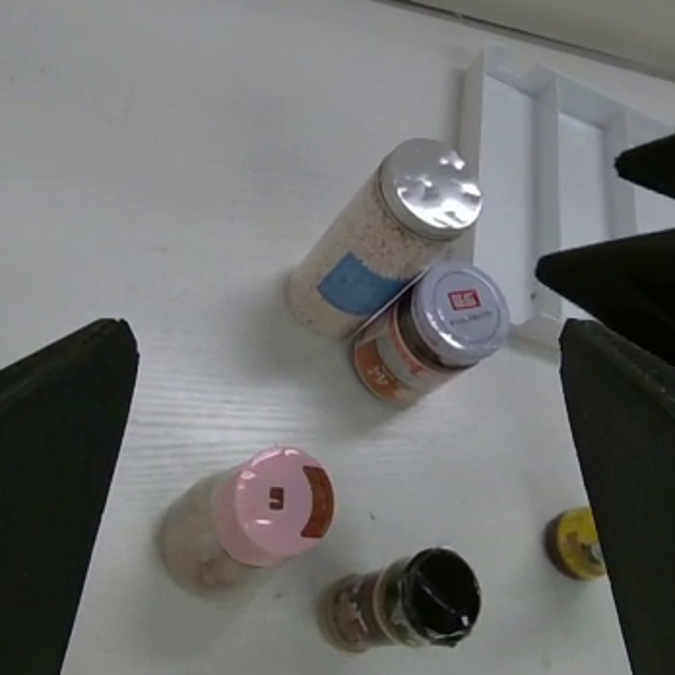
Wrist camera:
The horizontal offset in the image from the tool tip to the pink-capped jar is 42 millimeters left.
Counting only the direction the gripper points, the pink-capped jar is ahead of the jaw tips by 34 millimeters.
